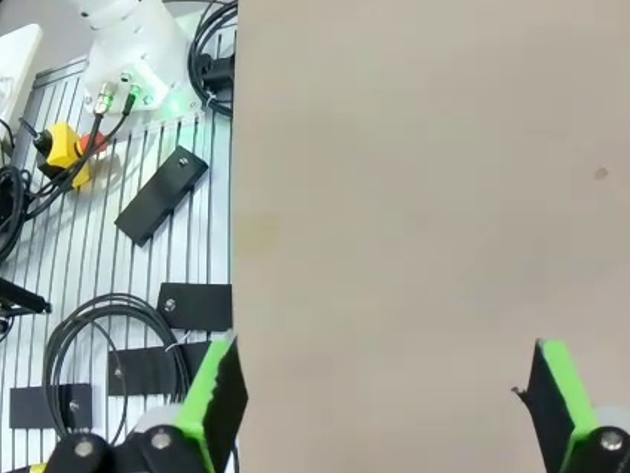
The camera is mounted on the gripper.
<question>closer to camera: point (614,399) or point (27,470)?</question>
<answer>point (614,399)</answer>
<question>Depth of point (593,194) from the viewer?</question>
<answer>16.9 in</answer>
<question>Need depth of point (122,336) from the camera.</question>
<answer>26.2 in</answer>
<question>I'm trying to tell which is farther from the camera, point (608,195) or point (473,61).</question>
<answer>point (473,61)</answer>
